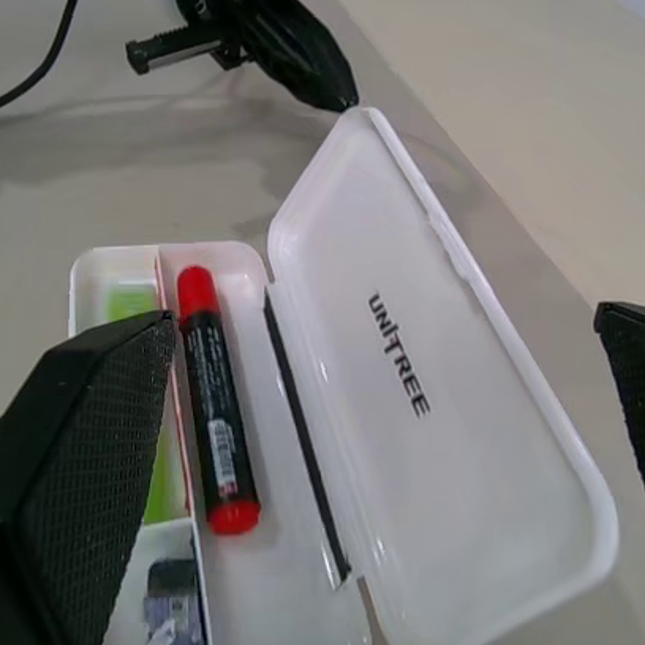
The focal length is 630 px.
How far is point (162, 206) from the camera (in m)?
0.325
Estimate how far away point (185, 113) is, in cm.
38.9
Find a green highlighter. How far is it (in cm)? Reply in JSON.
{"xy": [130, 301], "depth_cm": 27.7}
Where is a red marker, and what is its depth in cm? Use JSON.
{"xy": [228, 482], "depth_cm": 22.2}
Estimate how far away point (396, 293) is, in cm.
22.3
